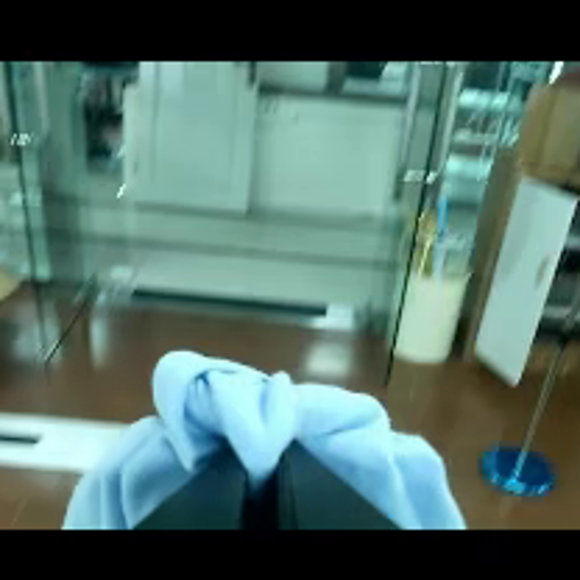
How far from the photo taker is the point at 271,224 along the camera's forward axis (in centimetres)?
271.0

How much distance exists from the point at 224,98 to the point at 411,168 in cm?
75.4

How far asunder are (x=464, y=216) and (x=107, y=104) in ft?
4.710

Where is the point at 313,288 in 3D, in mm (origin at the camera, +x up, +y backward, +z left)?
(5, -2806, -103)

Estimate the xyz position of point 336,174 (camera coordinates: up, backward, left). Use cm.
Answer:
(46.0, -259.2, -18.2)

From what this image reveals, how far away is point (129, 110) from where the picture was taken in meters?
2.508

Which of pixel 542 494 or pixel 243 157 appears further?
pixel 243 157

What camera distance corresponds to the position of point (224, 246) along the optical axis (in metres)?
2.763

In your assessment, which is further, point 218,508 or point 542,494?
point 542,494

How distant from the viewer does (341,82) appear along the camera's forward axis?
7.921 ft

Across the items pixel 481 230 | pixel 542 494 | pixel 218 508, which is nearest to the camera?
pixel 218 508

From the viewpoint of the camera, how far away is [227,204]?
2672 millimetres

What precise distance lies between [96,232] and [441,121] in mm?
1479

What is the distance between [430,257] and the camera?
246.2cm

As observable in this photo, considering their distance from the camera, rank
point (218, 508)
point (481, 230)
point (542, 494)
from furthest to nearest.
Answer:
point (481, 230), point (542, 494), point (218, 508)

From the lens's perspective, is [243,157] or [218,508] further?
[243,157]

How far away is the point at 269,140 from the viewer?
2.550 m

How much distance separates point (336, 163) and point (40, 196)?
1.169 meters

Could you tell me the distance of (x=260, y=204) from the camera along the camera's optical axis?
2675 mm

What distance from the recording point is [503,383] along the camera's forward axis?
2.353m

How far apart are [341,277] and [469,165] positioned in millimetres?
696

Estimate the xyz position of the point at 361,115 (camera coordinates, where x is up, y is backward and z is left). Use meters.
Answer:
(0.654, -2.470, -0.266)

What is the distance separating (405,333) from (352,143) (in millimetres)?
766
